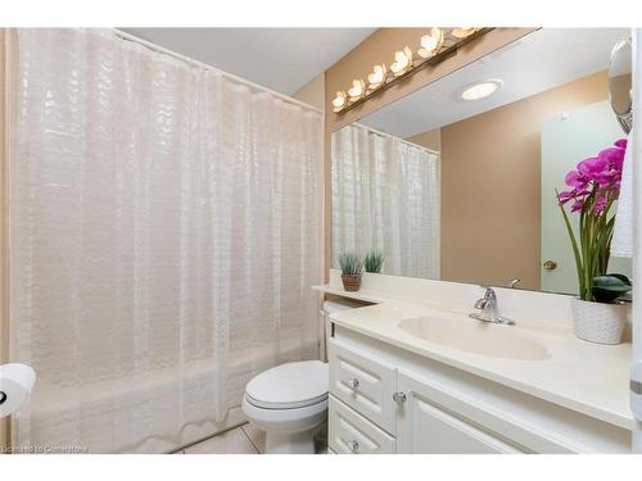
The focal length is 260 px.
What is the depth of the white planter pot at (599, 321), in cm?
72.9
